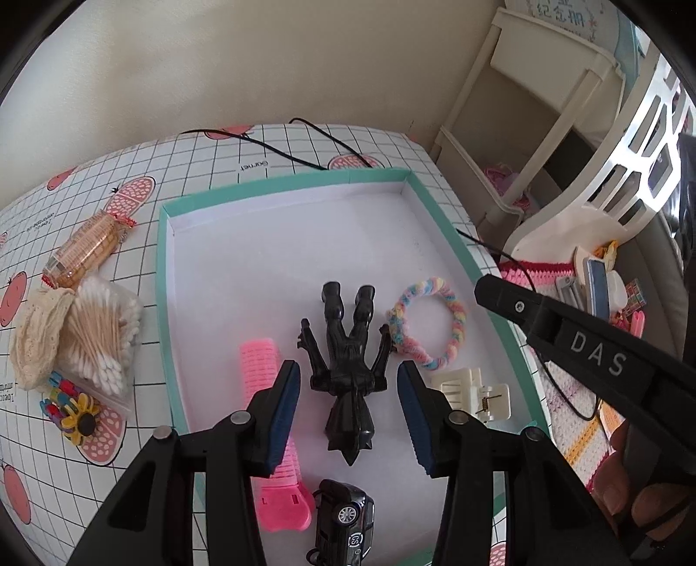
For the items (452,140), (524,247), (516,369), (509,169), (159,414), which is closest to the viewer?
(159,414)

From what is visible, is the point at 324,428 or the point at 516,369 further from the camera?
the point at 516,369

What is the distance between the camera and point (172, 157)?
0.757 feet

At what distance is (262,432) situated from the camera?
67 mm

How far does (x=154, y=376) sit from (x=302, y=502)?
121 mm

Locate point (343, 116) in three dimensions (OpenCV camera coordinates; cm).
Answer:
(-0.5, -29.7, 36.0)

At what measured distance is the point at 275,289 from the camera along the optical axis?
0.182 m

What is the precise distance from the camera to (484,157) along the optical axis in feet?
1.412

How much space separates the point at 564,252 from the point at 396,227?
264mm

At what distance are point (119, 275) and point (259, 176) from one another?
0.163 m

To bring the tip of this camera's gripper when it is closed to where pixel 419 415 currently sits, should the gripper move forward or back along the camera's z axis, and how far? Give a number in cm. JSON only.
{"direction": "back", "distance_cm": 4.9}

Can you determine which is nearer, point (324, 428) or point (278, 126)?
point (324, 428)

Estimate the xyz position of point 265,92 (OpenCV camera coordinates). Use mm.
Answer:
(-119, -304, 292)

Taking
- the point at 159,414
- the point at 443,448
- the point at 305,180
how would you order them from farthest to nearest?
the point at 305,180 → the point at 159,414 → the point at 443,448

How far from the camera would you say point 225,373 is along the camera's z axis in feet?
0.491

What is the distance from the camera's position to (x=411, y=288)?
7.09 inches

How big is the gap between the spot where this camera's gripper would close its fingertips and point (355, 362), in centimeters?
1.7

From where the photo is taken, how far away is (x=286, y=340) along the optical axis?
16.8 centimetres

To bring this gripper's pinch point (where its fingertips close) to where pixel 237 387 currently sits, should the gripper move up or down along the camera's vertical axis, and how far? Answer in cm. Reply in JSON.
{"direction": "down", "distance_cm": 1.9}

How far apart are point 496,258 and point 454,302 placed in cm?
10.7

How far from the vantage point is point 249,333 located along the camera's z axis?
164 mm

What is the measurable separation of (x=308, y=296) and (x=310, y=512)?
0.448 ft

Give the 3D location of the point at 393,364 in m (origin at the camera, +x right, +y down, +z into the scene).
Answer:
(0.032, 0.044, 0.175)

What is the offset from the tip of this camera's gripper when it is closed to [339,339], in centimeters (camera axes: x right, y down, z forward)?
(-0.4, -1.1, 2.4)

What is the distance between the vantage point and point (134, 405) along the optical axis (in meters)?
0.125

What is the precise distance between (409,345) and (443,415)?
9.3 cm

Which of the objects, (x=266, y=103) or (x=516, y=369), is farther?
(x=266, y=103)
